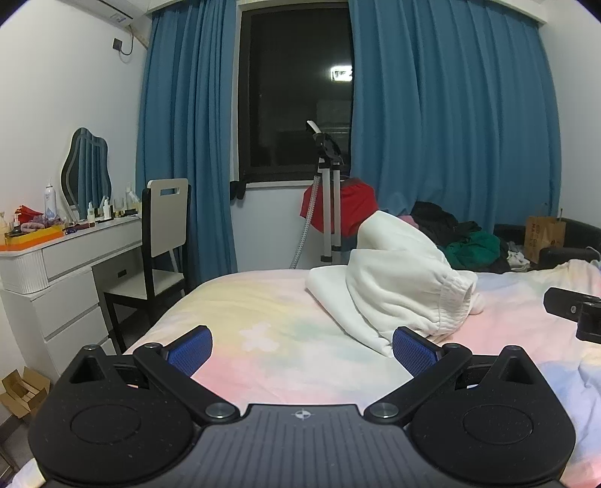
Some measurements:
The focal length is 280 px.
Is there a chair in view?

Yes

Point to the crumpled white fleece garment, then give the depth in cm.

(x=398, y=285), 43.5 centimetres

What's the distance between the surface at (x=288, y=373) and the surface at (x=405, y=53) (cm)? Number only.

184.0

